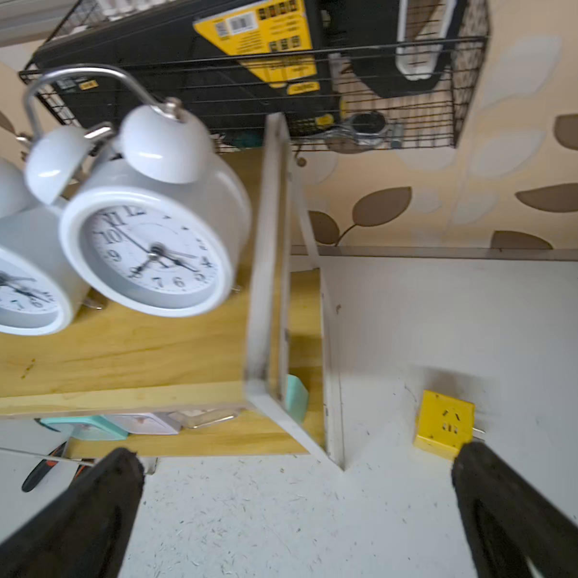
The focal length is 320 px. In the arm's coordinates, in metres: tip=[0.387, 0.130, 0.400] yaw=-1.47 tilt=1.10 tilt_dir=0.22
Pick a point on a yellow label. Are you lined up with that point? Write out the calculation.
Yellow label: pixel (263, 27)
Going straight down, the gripper lands at: (358, 517)
Offset right in the image ~ -0.018 m
Offset up in the image ~ 0.245 m
Image right, in the arm's axes = (cos(yaw), sin(yaw)) = (cos(-1.47), sin(-1.47)) = (0.101, -0.995)
Image up, in the arm's axes = (-sin(yaw), cos(yaw)) = (0.995, 0.101)
Move = offset right * image right + offset up * image up = -0.018 * (0.101, -0.995) + 0.245 * (0.995, 0.101) = (0.242, 0.043) m
New position = tip + move = (0.387, 0.130) + (0.242, 0.043) = (0.629, 0.173) m
Length of the move = sqrt(0.242**2 + 0.043**2) = 0.246 m
Lined up (within 0.02 m)? 0.246 >= 0.02, so no
